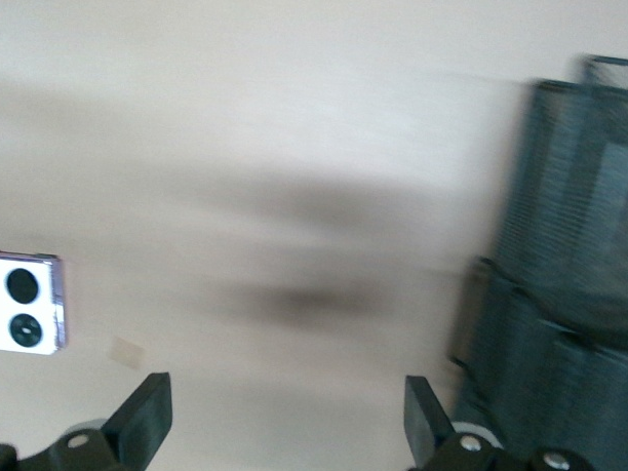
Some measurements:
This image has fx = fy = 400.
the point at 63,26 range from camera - 30.7cm
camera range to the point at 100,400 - 36.7cm
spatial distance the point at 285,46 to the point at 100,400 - 35.2cm
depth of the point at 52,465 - 9.8cm
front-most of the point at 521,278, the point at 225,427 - The point at 521,278
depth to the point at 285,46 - 29.6cm
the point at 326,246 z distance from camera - 32.1cm
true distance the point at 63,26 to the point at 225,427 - 35.9cm
